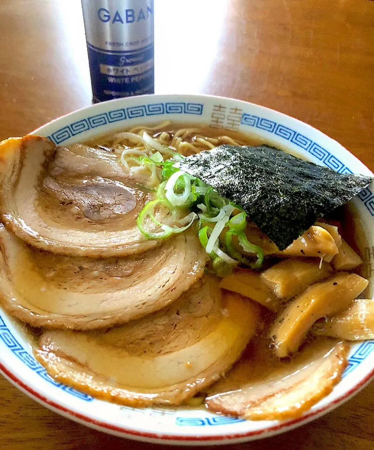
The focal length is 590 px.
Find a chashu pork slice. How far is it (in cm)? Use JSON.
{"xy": [156, 350], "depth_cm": 30.9}
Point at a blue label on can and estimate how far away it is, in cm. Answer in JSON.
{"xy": [121, 72], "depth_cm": 42.1}
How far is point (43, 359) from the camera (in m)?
0.30
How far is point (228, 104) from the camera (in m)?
0.43
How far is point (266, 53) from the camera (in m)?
0.54
